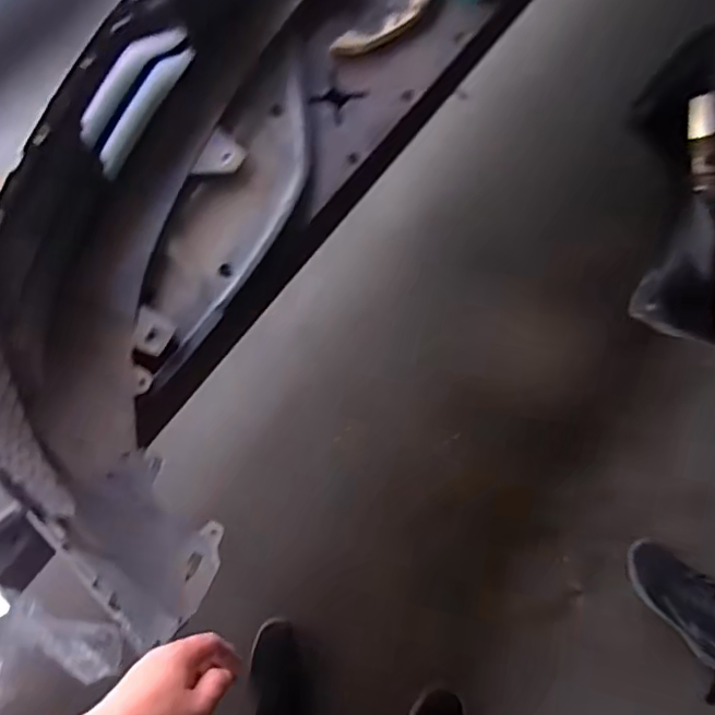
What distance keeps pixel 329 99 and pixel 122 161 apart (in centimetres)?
38.1

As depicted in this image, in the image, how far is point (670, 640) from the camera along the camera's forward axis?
132.7cm

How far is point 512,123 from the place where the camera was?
1627 mm

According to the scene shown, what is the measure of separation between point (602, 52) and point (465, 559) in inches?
47.87

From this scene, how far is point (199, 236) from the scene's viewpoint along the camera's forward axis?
3.165 feet

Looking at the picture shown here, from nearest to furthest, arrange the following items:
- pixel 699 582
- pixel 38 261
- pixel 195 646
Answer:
pixel 195 646, pixel 38 261, pixel 699 582

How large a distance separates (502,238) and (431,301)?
0.236 meters

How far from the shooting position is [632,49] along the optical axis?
5.039 ft

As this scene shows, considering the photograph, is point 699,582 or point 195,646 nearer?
point 195,646

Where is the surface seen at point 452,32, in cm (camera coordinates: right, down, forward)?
(16.2, -58.0, 118.5)

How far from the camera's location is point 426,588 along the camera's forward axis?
57.11 inches

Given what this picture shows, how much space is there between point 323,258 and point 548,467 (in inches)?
28.80

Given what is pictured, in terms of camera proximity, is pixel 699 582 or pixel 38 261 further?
pixel 699 582

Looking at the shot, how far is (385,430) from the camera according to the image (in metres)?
1.520

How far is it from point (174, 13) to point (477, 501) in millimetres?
1177

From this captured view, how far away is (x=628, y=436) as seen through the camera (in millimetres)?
1446

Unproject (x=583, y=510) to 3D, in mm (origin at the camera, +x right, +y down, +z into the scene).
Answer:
(500, 347, 1437)

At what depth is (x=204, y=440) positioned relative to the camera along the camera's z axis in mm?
1405

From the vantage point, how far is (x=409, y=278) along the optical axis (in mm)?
1581

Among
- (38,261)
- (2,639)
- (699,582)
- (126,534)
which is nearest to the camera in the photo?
(2,639)

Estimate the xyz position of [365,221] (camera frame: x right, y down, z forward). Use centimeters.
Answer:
(1.1, -33.8, 159.1)

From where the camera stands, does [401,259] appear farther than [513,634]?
Yes

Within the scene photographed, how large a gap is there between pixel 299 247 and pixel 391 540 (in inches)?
30.83
